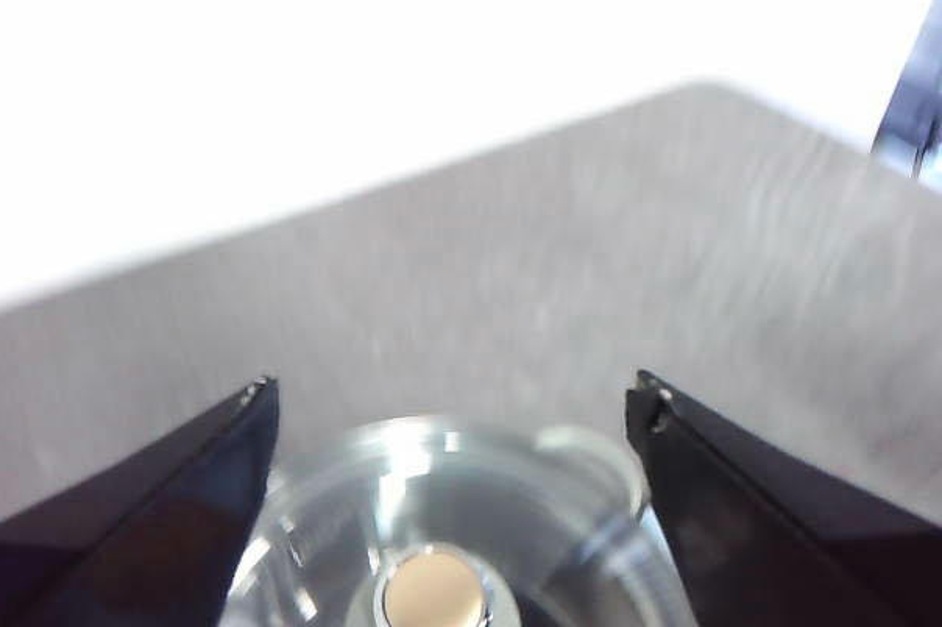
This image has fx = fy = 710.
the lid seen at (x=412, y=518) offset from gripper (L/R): left: 23mm
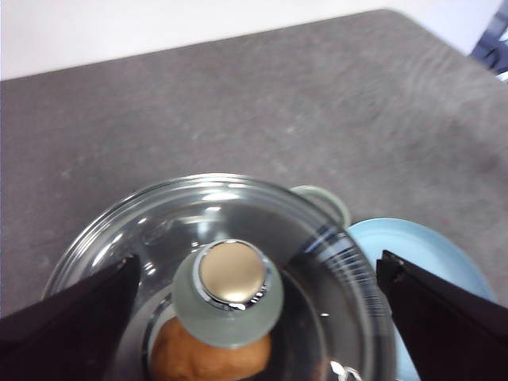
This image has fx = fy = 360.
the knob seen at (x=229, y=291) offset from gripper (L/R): left: 18mm
